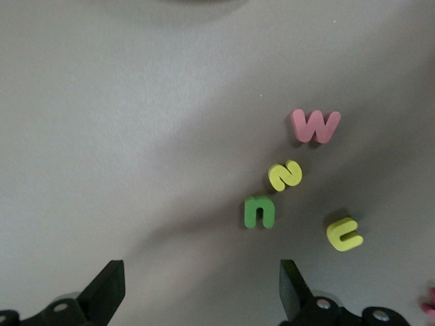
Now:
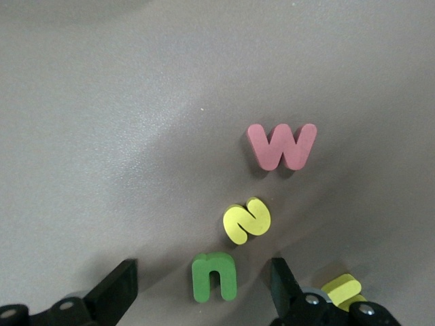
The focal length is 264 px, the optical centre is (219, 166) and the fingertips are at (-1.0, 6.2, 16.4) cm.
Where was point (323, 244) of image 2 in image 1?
[334, 196]
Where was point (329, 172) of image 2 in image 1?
[345, 146]
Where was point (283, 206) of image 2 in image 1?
[311, 167]
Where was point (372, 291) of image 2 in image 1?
[364, 230]
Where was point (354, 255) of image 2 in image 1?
[355, 204]
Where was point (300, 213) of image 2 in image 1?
[322, 173]
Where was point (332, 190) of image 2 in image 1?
[346, 159]
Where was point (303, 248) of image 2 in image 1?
[320, 198]
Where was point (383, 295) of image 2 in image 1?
[372, 235]
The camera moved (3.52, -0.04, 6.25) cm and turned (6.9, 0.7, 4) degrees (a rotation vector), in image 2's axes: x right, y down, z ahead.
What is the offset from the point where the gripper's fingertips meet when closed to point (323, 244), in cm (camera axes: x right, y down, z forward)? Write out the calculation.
Match in image 1: (334, 196)
Lens distortion: small
Corrected for the turn = (334, 196) rotated by (-6.9, -0.7, -4) degrees = (335, 220)
Disparity in y = 220 - 244 = -24 px
Pixels from centre = 220 - 166 = 54 px
Depth = (focal length * move down - pixels from centre * move ahead) / disparity = (264 * (-0.04) - 54 * 6.25) / (-24) = (-10.56 - 337.5) / (-24) = -348.06 / (-24) = 14.5 cm
Right of the camera = (x - centre x) * depth / focal length = (323 - 219) * 14.5 / 264 = 5.7 cm
Down from the camera = (y - centre y) * depth / focal length = (244 - 166) * 14.5 / 264 = 4.3 cm
From the fingertips = (right, down, depth) - fingertips = (5.7, 4.3, 14.5) - (-1.0, 6.2, 16.4) = (6.7, -1.9, -1.9) cm
If I closed now, would that point be between the fingertips? no
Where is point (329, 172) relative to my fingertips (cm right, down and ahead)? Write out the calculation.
Match in image 1: (345, 146)
Lens distortion: small, but there's too little parallax to triangulate reliably
Depth by eye ~ 14.4 cm
Right of the camera = (x - centre x) * depth / focal length = (329 - 219) * 14.4 / 264 = 6.0 cm
Down from the camera = (y - centre y) * depth / focal length = (172 - 166) * 14.4 / 264 = 0.3 cm
From the fingertips = (right, down, depth) - fingertips = (6.0, 0.3, 14.4) - (-1.0, 6.2, 16.4) = (7.0, -5.9, -2.0) cm
If I closed now, would that point be between the fingertips? no
